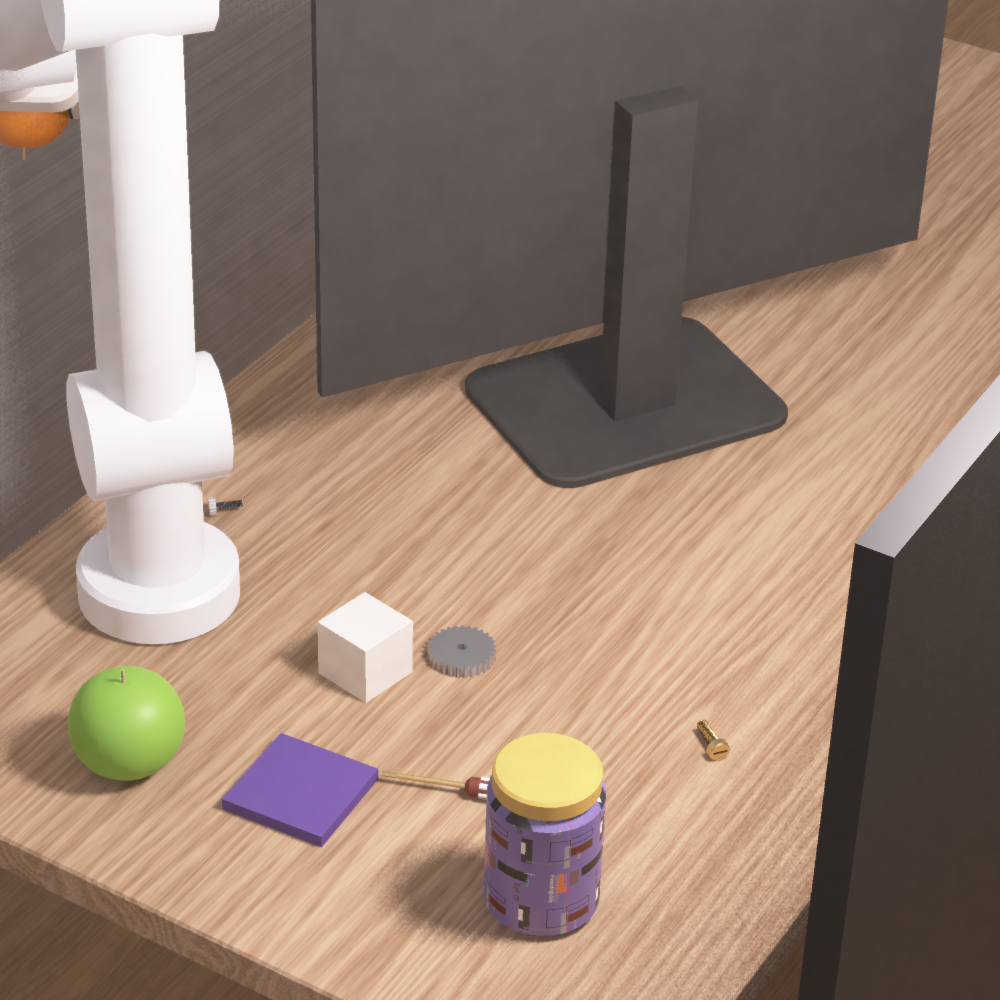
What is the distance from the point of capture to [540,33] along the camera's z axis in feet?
6.54

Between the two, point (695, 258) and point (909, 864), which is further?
point (695, 258)

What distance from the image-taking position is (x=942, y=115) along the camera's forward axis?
263.6cm

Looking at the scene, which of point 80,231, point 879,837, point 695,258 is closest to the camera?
point 879,837

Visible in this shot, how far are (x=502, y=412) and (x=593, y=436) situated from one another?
0.08 metres

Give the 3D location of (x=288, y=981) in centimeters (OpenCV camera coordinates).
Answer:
(-13.0, 29.6, 173.0)

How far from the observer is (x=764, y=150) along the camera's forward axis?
2153 millimetres

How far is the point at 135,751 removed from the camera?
1825mm

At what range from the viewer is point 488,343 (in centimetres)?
212.9

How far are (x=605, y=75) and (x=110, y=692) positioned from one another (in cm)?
58.4

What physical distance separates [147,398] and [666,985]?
52.0 cm

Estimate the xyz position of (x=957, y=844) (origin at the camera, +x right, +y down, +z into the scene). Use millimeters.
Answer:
(258, 194, 1584)

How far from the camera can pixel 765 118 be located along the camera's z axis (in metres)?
2.14

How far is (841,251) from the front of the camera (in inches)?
88.64

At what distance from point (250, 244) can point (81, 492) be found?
1.000 feet

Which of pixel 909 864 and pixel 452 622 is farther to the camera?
pixel 452 622

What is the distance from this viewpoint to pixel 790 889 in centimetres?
179.8
